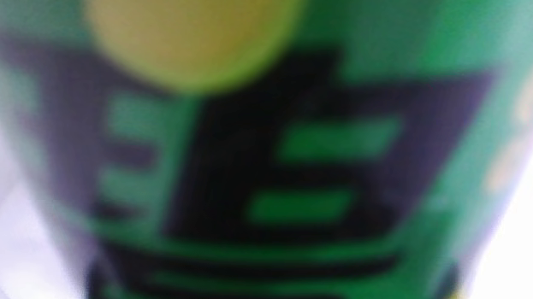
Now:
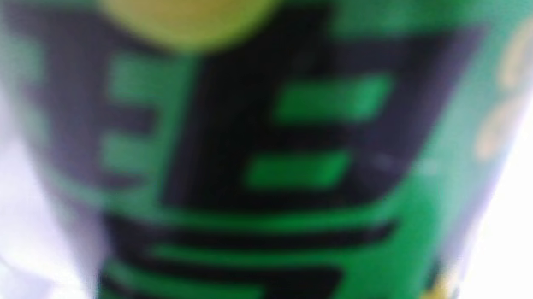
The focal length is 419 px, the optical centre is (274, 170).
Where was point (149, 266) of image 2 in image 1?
on the gripper
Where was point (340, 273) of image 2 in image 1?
on the gripper
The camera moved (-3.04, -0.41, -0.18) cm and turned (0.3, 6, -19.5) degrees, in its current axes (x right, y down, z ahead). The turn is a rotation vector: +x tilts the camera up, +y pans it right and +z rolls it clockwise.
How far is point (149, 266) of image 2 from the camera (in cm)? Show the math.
Match in image 1: it moves with the camera, so can't triangulate
Depth ≈ 6.0 cm
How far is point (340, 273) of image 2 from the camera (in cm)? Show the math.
Match in image 1: it moves with the camera, so can't triangulate
Depth ≈ 5.8 cm
